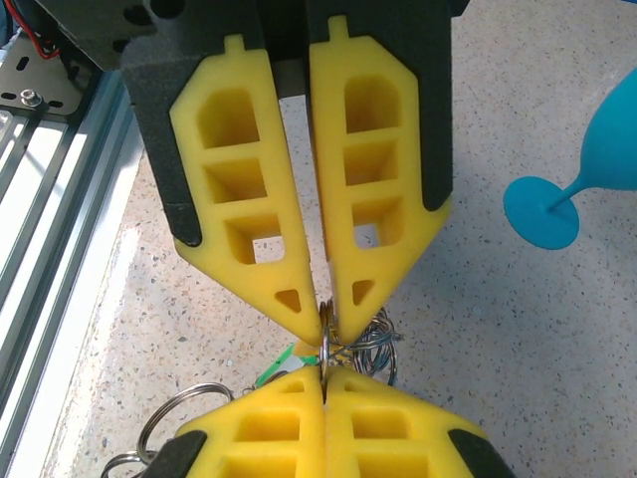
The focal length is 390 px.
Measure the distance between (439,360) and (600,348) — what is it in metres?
0.14

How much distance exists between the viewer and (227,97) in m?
0.07

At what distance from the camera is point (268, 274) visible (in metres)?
0.08

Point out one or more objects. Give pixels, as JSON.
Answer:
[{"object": "green tag", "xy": [279, 365]}]

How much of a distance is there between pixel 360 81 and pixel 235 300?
0.743 ft

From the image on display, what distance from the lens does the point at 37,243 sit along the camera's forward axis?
272mm

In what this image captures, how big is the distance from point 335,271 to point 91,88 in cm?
34.2

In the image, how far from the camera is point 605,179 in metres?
0.27

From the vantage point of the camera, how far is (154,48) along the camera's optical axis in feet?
0.23

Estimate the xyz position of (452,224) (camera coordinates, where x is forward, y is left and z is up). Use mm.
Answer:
(334, -113, 16)

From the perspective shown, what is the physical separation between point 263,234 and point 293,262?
0.037 feet

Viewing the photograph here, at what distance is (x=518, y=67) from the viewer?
0.43 metres

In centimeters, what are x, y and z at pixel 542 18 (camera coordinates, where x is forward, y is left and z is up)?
(47.8, -27.6, 27.8)

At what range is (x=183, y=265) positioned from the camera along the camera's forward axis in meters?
0.28

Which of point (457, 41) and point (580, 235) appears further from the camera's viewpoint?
point (457, 41)

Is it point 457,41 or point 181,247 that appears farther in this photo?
point 457,41

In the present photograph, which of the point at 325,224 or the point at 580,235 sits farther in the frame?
the point at 580,235

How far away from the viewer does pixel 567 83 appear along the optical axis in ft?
1.43
